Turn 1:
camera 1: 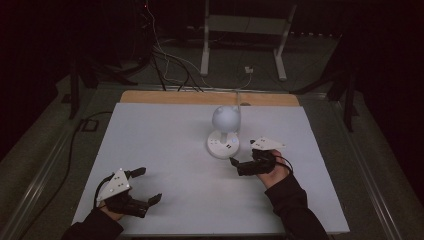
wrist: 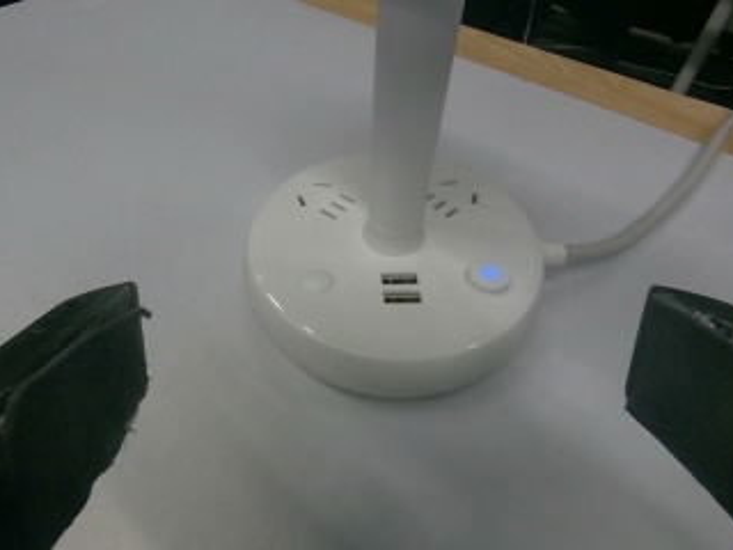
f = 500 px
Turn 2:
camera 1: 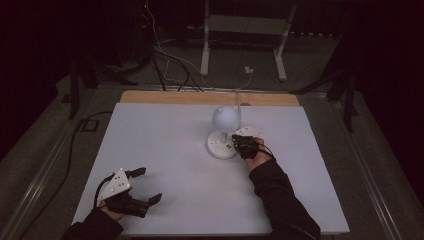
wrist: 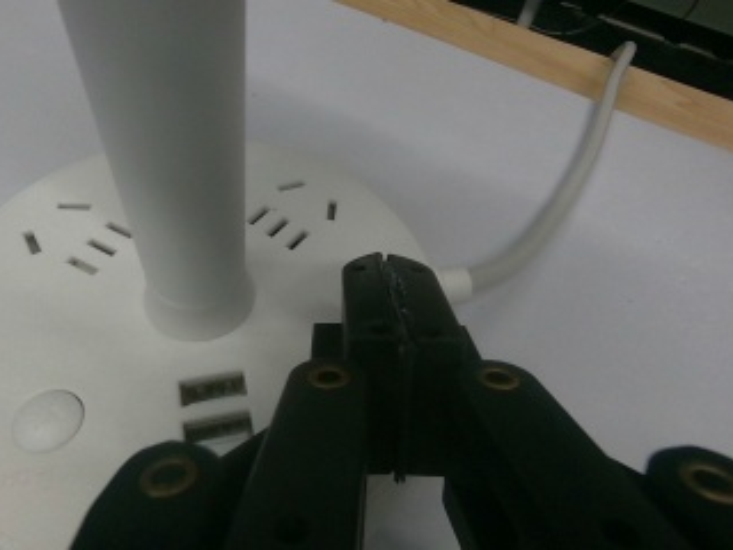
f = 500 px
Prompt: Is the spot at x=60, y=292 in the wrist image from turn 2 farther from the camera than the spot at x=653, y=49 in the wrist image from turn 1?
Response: Nope.

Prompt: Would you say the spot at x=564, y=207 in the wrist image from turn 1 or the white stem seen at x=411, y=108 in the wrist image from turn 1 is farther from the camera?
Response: The spot at x=564, y=207 in the wrist image from turn 1.

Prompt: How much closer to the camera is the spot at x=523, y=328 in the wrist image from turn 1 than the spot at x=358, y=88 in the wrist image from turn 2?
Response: 4.5 centimetres.

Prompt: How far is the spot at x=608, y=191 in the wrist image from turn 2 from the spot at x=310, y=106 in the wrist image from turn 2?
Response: 12.7 centimetres.

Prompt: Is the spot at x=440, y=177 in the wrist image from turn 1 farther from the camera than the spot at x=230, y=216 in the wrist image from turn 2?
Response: Yep.

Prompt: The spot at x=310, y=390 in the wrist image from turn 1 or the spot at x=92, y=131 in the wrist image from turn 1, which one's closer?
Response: The spot at x=310, y=390 in the wrist image from turn 1.

